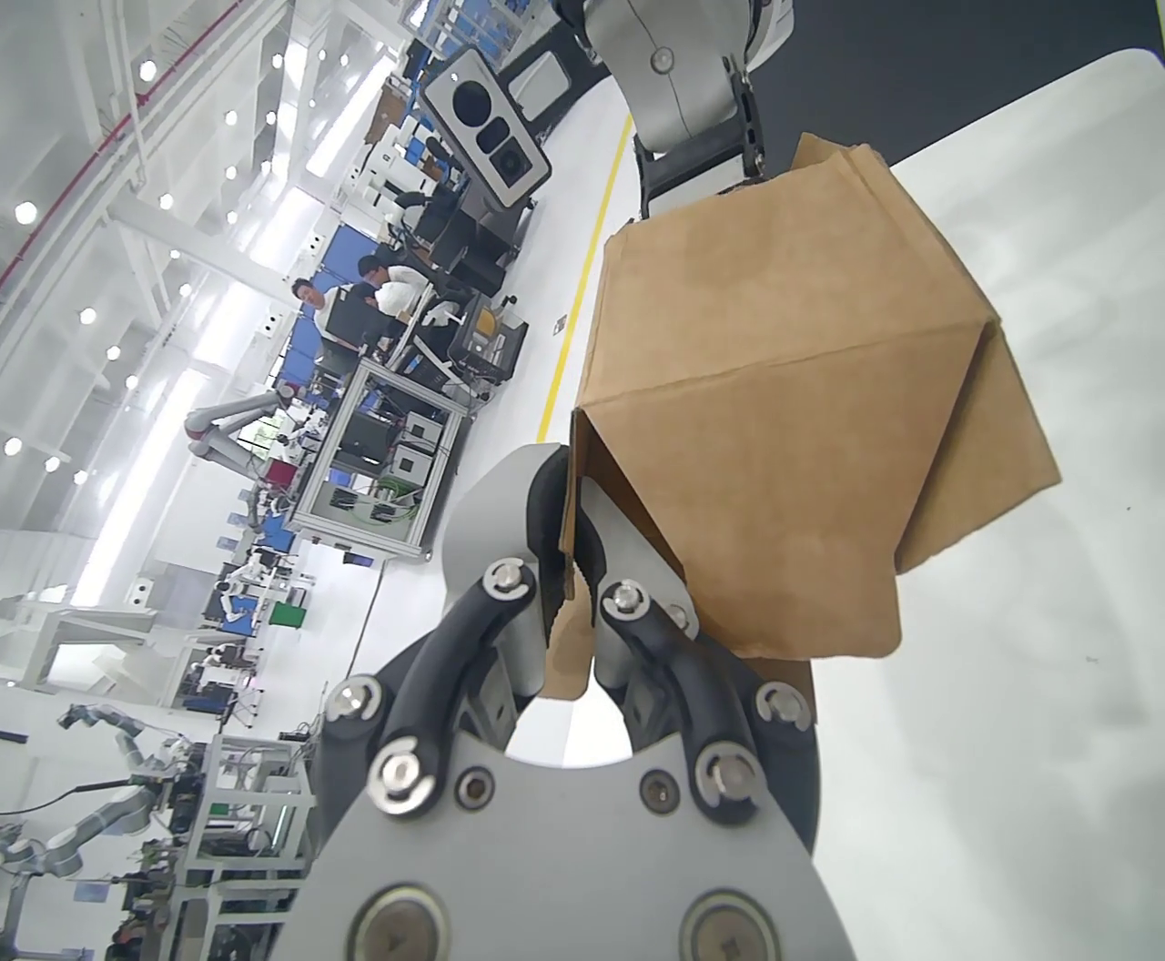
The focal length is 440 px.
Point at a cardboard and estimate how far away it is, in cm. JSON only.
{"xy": [803, 399], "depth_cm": 8.8}
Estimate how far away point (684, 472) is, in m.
0.100
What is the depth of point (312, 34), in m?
4.999
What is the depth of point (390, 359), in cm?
303.1
